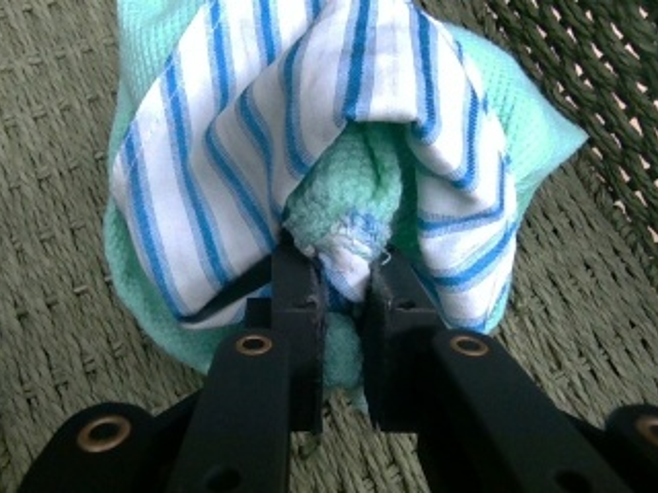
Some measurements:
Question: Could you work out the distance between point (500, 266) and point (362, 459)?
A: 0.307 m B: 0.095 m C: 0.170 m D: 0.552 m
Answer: B

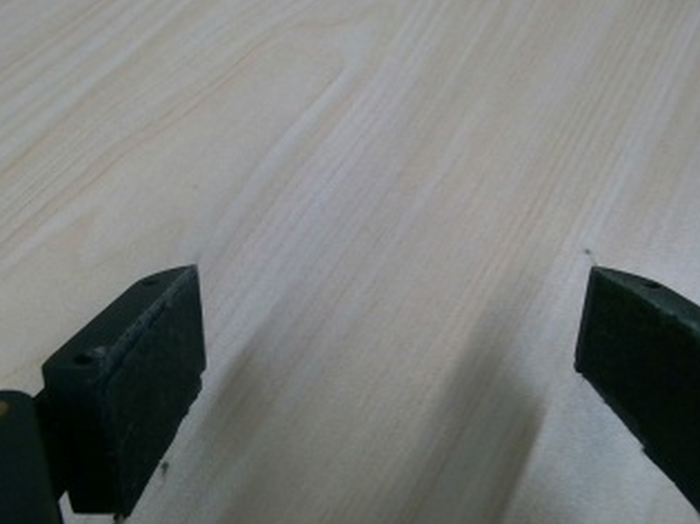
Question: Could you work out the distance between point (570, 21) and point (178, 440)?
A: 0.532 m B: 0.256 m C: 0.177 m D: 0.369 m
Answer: C

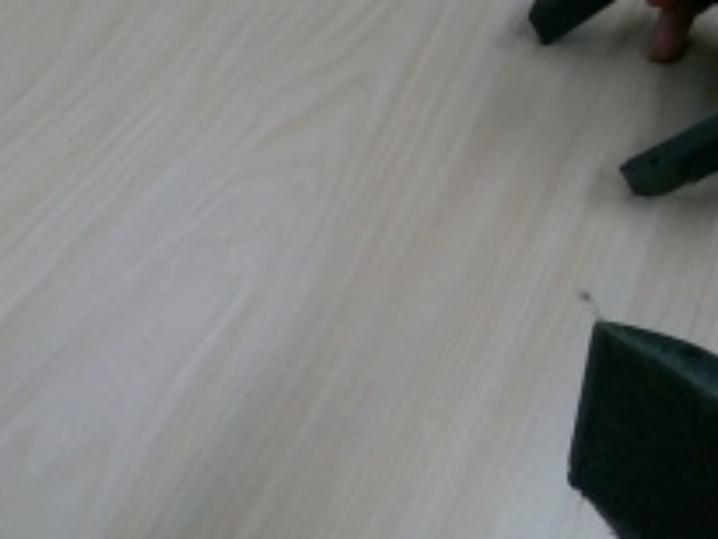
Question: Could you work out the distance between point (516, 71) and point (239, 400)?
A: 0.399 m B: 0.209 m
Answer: B

